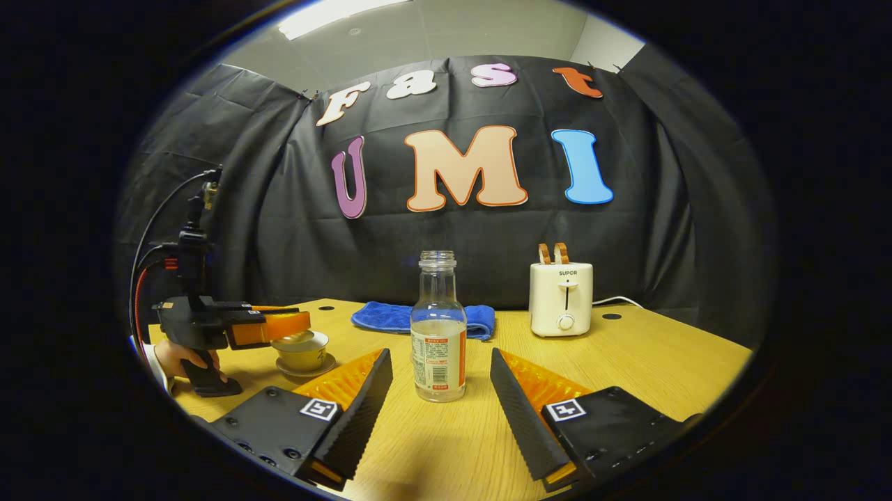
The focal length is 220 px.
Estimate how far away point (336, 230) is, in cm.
77.6
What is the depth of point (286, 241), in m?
0.843
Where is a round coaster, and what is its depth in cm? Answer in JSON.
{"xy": [326, 366], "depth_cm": 24.0}
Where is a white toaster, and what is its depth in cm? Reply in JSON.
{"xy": [562, 293], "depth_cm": 36.5}
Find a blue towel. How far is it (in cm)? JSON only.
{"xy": [379, 317], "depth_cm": 50.1}
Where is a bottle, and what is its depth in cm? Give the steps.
Position in the image: (437, 319)
Endpoints: (410, 326), (465, 326)
Size in pixels = 465 - 410 = 55 px
True size: about 5.4 cm
Distance from the camera = focal length * true size / size in pixels = 220 * 5.4 / 55 = 21.6 cm
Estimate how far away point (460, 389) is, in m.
0.213
